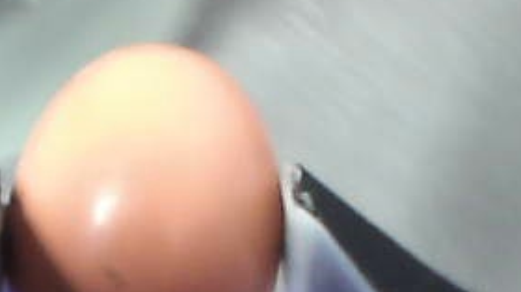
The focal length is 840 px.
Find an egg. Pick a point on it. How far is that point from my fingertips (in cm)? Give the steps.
Where the fingertips would meet: at (144, 190), depth ~ 13.4 cm
Egg: at (144, 218), depth ~ 11.0 cm
Ahead = object depth - fingertip depth = 11.0 - 13.4 = -2.4 cm
Right of the fingertips ~ 0.0 cm
Down from the fingertips ~ -0.1 cm
Total distance = sqrt(ahead**2 + right**2 + down**2) = sqrt((-2.4)**2 + 0.0**2 + (-0.1)**2) = 2.4 cm
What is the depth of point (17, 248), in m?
0.119
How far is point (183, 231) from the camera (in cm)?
11.0
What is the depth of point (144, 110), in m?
0.119
